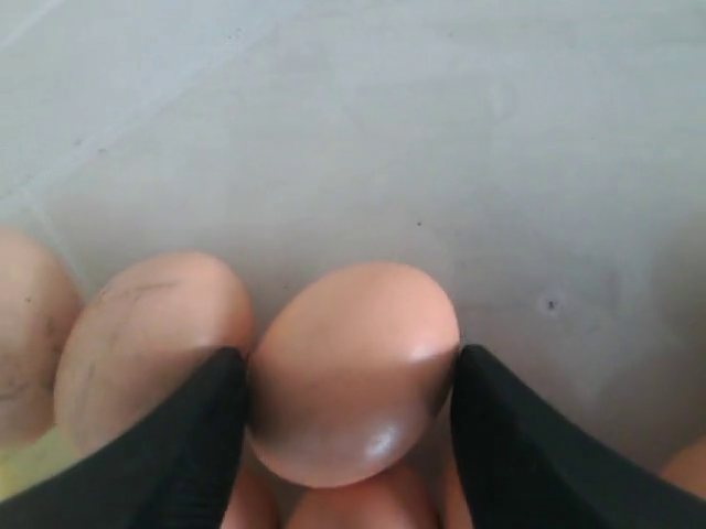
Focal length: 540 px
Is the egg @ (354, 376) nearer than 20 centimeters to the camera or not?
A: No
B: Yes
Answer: B
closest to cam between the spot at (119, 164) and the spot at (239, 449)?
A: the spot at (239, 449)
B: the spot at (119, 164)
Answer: A
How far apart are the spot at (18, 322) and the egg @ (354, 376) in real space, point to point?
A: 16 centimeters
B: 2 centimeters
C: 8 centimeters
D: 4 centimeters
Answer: C
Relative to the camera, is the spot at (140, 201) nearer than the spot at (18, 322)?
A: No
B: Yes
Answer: A
